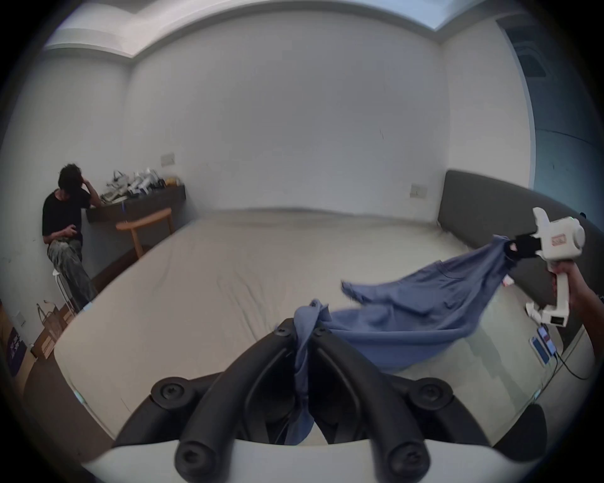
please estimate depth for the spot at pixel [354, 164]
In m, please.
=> 1.23
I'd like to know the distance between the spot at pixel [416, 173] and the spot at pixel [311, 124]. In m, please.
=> 0.93
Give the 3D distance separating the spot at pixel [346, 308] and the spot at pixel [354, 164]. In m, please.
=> 1.11
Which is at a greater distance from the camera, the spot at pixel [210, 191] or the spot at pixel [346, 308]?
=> spot at pixel [210, 191]
